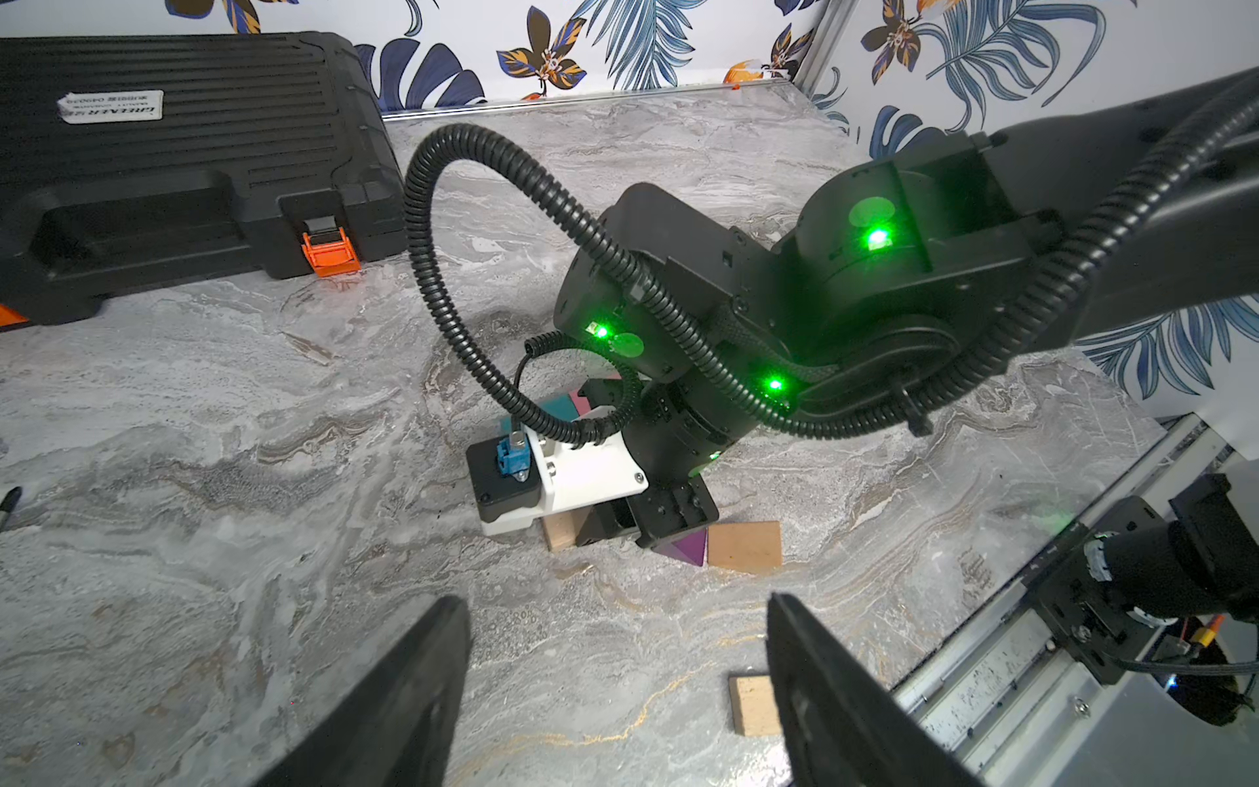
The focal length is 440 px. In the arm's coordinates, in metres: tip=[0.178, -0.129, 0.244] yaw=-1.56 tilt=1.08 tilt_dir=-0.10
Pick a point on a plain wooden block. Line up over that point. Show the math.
Plain wooden block: pixel (754, 703)
Going straight down, the gripper lands at: (551, 671)
Gap right in the picture: about 0.135 m
Gap up in the picture: about -0.017 m
Picture right, in the arm's axes = (cos(yaw), sin(yaw)) = (cos(-1.56), sin(-1.56)) = (0.011, -1.000)
Picture up, in the arm's axes = (-sin(yaw), cos(yaw)) = (1.000, 0.011)
Move = gap right * picture right + gap up * picture up = 0.135 * (0.011, -1.000) + (-0.017) * (1.000, 0.011) = (-0.016, -0.135) m
Target = tip + move = (0.178, -0.129) + (-0.016, -0.135) = (0.162, -0.264) m
Length of the move = sqrt((-0.016)^2 + (-0.135)^2) = 0.136 m
Already lined up (within 0.02 m)? 0.136 >= 0.02, so no
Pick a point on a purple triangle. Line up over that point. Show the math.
Purple triangle: pixel (692, 555)
Going straight down, the gripper lands at: (551, 671)
Gap right in the picture: about 0.099 m
Gap up in the picture: about 0.069 m
Picture right, in the arm's axes = (cos(yaw), sin(yaw)) = (cos(-1.56), sin(-1.56)) = (0.011, -1.000)
Picture up, in the arm's axes = (-sin(yaw), cos(yaw)) = (1.000, 0.011)
Move = gap right * picture right + gap up * picture up = 0.099 * (0.011, -1.000) + 0.069 * (1.000, 0.011) = (0.070, -0.098) m
Target = tip + move = (0.178, -0.129) + (0.070, -0.098) = (0.248, -0.227) m
Length of the move = sqrt(0.070^2 + (-0.098)^2) = 0.120 m
Already lined up (within 0.02 m)? 0.120 >= 0.02, so no
